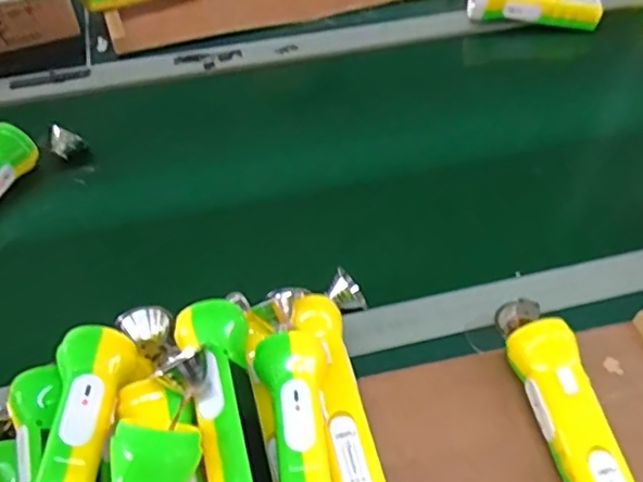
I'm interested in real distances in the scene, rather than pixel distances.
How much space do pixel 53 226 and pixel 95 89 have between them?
0.19m

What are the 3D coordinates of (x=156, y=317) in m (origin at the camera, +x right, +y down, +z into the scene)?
(-0.126, 0.060, 0.476)

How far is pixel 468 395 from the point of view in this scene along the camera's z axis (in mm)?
479

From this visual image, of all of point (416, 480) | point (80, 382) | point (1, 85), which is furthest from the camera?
point (1, 85)

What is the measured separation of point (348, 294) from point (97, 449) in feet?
0.83

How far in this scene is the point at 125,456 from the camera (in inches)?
13.89

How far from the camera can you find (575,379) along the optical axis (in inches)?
17.36

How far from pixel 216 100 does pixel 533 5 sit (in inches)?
16.61

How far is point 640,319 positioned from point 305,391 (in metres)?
0.30

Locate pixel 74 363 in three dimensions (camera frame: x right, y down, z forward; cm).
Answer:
(-15.9, 8.0, 39.9)

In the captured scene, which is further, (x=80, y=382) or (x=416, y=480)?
(x=416, y=480)

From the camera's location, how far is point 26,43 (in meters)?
0.78

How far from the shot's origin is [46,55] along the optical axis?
0.79 meters

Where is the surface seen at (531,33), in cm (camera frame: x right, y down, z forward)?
(28.4, -27.5, 87.3)

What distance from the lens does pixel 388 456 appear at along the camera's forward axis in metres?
0.45

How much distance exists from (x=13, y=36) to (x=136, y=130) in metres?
0.18

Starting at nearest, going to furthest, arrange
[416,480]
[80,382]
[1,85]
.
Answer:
[80,382], [416,480], [1,85]

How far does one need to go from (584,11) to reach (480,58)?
14.0 centimetres

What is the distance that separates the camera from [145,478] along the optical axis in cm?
34.5

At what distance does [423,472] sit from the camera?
0.44 meters

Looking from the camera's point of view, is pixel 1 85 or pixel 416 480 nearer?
pixel 416 480

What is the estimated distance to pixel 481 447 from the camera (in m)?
0.45
